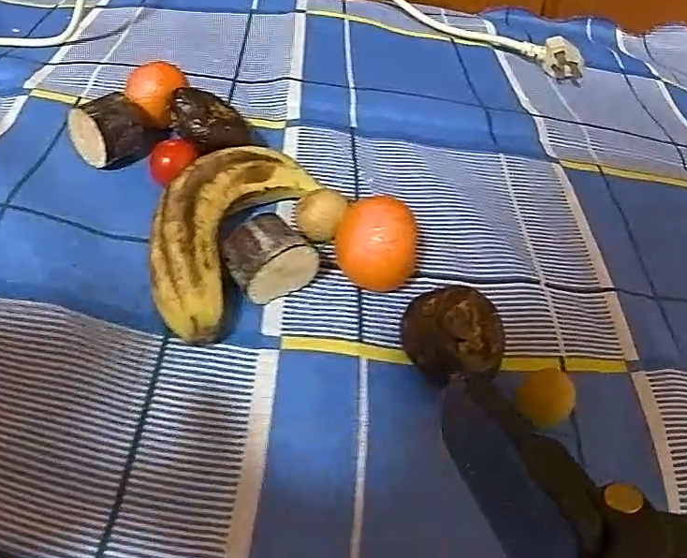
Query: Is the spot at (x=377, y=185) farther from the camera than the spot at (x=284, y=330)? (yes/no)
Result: Yes
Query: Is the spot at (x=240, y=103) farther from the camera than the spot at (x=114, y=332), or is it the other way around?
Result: The spot at (x=240, y=103) is the farther one.
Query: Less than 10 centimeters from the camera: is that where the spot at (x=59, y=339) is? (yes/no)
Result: No
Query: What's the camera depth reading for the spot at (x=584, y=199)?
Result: I'd estimate 33.3 centimeters.
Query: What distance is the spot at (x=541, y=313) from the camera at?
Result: The depth is 26.5 centimeters.
